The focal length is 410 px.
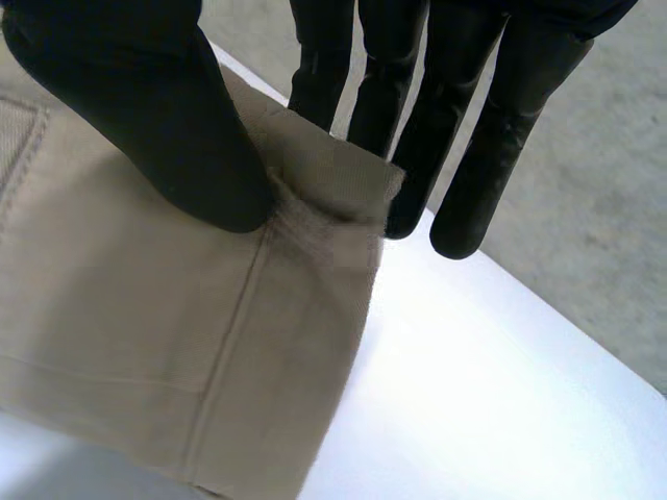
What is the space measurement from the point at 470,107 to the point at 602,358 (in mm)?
395

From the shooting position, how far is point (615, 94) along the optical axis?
50.6cm

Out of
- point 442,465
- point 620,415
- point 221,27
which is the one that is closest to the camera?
point 442,465

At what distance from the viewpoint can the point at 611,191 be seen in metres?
0.536

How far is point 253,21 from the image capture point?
689mm

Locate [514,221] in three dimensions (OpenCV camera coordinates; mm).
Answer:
(270, -37, 599)

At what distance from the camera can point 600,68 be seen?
50.5 centimetres

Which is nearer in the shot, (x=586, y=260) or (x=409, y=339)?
(x=409, y=339)

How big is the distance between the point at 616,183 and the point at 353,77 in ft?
1.309

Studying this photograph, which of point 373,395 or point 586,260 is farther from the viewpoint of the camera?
point 586,260

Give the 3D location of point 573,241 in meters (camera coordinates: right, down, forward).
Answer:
(0.342, -0.008, 0.572)

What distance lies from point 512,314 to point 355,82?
1.350 ft

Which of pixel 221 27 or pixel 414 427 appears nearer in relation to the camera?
pixel 414 427

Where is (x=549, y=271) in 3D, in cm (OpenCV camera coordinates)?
(32.2, 3.6, 59.7)

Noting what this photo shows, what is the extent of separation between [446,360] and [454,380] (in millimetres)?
22

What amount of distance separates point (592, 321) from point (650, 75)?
1.083ft

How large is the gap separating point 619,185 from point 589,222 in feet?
0.190

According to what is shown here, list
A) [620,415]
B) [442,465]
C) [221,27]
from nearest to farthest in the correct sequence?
[442,465] < [620,415] < [221,27]

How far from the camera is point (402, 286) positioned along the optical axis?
0.472 m

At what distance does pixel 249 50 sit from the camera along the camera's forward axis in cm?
70.7

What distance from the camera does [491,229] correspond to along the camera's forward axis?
0.617 m

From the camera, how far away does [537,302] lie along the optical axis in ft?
1.929

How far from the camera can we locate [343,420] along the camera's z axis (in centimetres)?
31.5
